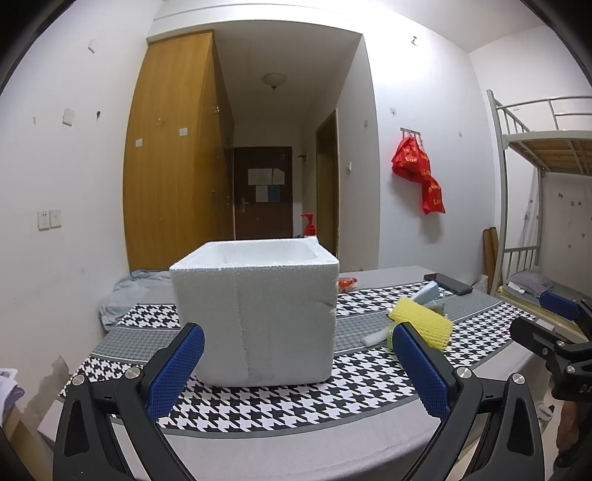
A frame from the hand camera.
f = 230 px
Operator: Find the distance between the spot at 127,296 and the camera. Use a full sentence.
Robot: From the lens, the spot at 127,296 is about 1.07 metres away.
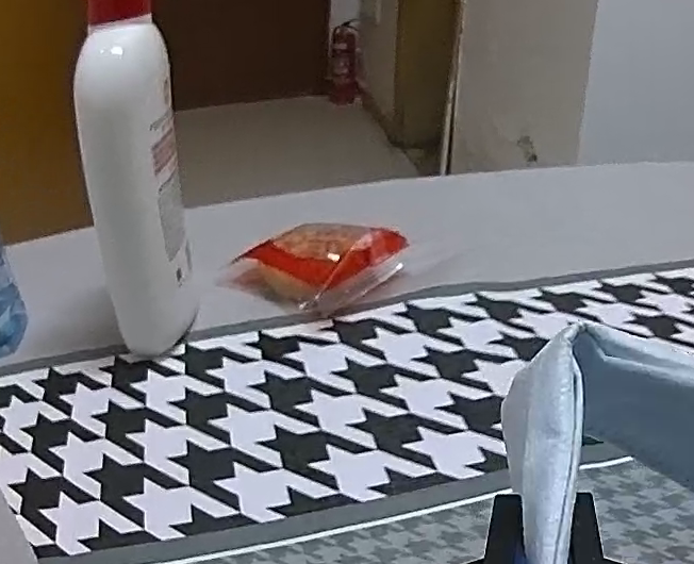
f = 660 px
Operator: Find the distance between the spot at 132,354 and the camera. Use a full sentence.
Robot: From the lens, the spot at 132,354 is about 0.31 metres away.
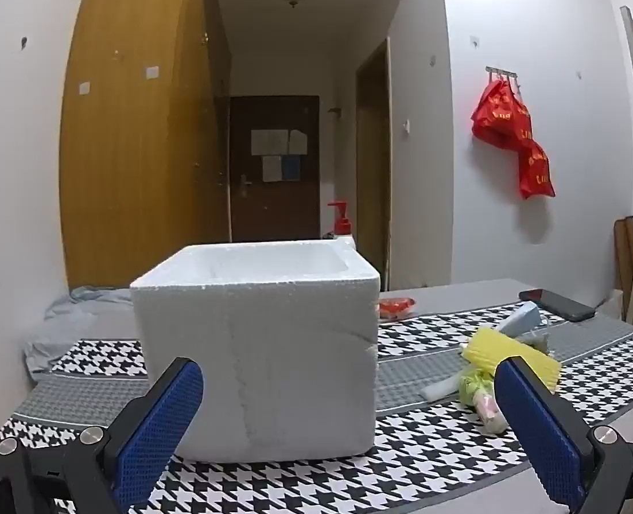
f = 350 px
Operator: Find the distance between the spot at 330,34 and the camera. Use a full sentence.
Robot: From the lens, the spot at 330,34 is about 3.15 metres away.
